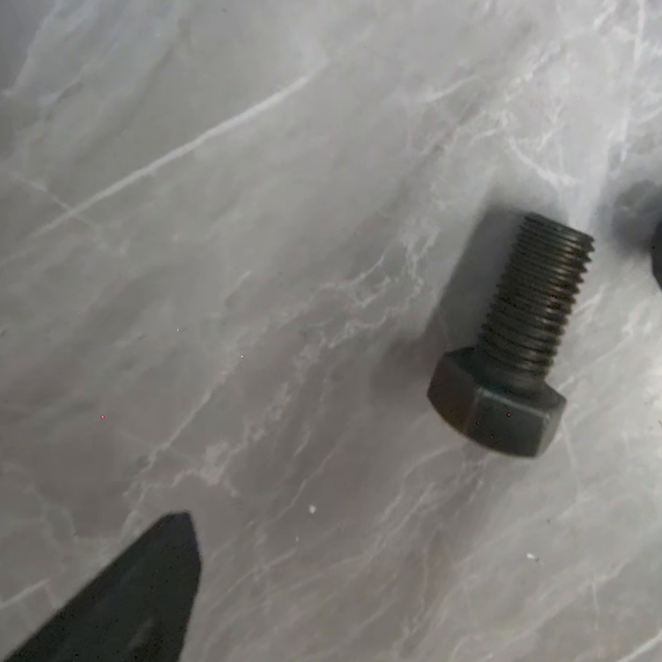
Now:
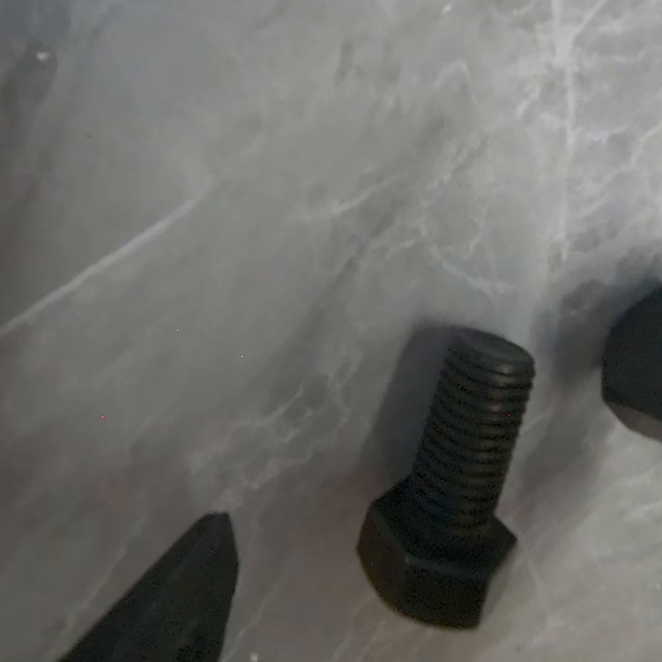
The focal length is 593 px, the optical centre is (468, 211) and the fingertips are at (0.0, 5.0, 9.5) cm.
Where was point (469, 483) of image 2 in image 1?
[534, 335]
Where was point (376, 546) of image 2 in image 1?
[449, 386]
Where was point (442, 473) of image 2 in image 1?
[510, 325]
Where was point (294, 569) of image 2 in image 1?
[358, 426]
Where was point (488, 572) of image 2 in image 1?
[545, 415]
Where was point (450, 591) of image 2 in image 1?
[513, 423]
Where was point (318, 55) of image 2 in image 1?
out of view
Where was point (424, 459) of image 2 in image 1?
[494, 315]
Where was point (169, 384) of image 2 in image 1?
[267, 243]
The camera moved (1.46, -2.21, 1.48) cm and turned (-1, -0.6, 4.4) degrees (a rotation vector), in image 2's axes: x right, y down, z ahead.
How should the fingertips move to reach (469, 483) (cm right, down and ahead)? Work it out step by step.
Match in image 1: (534, 335)
Lens distortion: small
With the camera's turn undone = (534, 335) rotated by (1, 0.6, -4.4) degrees = (549, 319)
Parallax in y = 319 - 483 = -164 px
Pixels from centre = 319 - 211 = 108 px
Depth = (focal length * move down - pixels from centre * move ahead) / parallax = (593 * (-2.21) - 108 * 1.48) / (-164) = (-1310.53 - 159.84) / (-164) = -1470.37 / (-164) = 9.0 cm
Right of the camera: about 0.0 cm
Down from the camera: about 3.9 cm
Offset = (right, down, depth) - fingertips = (0.0, 3.9, 9.0) - (0.0, 5.0, 9.5) = (0.0, -1.1, -0.5) cm
Between the fingers? maybe
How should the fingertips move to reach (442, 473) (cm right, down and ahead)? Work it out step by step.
Match in image 1: (510, 325)
Lens distortion: small
With the camera's turn undone = (510, 325) rotated by (1, 0.6, -4.4) degrees = (524, 311)
Parallax in y = 311 - 473 = -162 px
Pixels from centre = 311 - 211 = 100 px
Depth = (focal length * move down - pixels from centre * move ahead) / parallax = (593 * (-2.21) - 100 * 1.48) / (-162) = (-1310.53 - 148) / (-162) = -1458.53 / (-162) = 9.0 cm
Right of the camera: about -0.4 cm
Down from the camera: about 3.7 cm
Offset = (right, down, depth) - fingertips = (-0.4, 3.7, 9.0) - (0.0, 5.0, 9.5) = (-0.4, -1.3, -0.5) cm
Between the fingers? maybe
